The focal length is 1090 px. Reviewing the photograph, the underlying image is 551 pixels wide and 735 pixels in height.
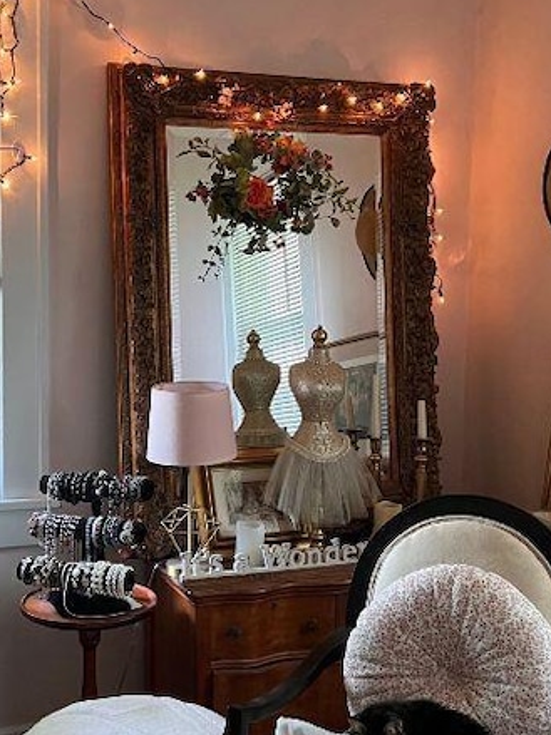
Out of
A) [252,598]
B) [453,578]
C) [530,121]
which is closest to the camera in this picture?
[453,578]

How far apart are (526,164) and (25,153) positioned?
154 centimetres

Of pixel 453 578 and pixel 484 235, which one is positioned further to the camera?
pixel 484 235

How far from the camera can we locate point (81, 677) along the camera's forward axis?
3.20 m

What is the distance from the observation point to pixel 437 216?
141 inches

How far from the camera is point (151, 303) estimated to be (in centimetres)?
309

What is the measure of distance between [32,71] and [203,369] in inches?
38.3

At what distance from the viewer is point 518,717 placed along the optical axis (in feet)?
7.43

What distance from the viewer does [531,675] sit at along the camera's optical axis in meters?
2.27

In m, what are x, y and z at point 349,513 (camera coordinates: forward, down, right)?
(3.21, 0.43, 0.21)

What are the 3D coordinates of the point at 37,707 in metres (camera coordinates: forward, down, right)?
(3.17, 0.99, -0.70)

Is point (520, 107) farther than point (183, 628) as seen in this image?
Yes

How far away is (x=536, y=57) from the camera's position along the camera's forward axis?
3.34m

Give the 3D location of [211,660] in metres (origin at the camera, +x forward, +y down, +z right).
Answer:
(2.80, 0.75, -0.16)

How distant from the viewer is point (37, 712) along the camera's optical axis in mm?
3170

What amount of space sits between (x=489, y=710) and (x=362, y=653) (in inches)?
11.6

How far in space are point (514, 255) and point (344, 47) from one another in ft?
2.78

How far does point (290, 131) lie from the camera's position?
3.27 metres

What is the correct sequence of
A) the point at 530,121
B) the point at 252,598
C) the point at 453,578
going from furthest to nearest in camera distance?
the point at 530,121 → the point at 252,598 → the point at 453,578

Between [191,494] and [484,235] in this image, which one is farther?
[484,235]

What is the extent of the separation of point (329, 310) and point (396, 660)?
4.06ft

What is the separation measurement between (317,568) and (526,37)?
1.75 metres

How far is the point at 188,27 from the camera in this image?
10.4 feet
